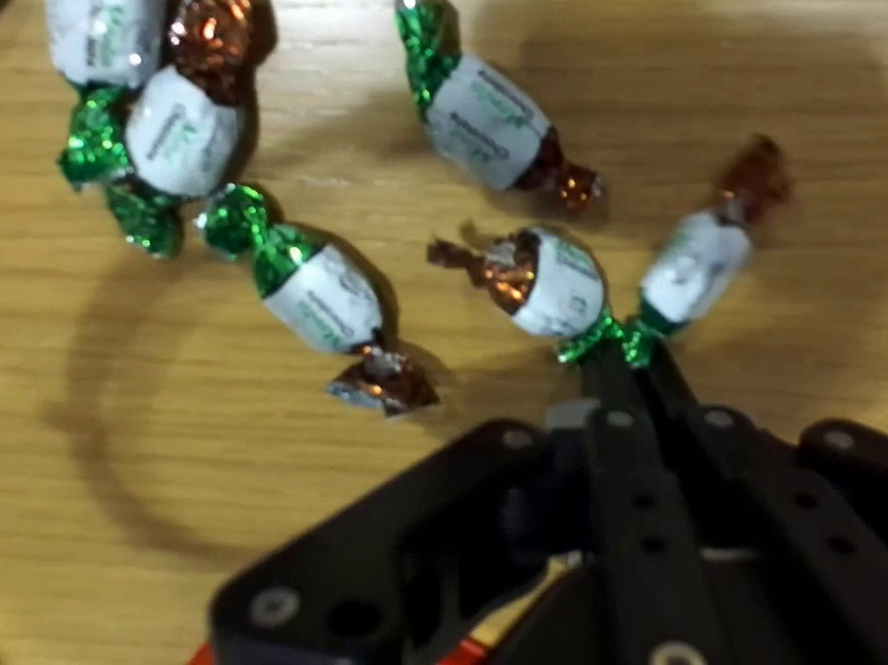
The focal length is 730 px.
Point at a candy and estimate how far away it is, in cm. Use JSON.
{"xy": [491, 133], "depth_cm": 13.8}
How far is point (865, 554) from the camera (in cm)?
8.8
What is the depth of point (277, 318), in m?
0.17
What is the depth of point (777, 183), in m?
0.15
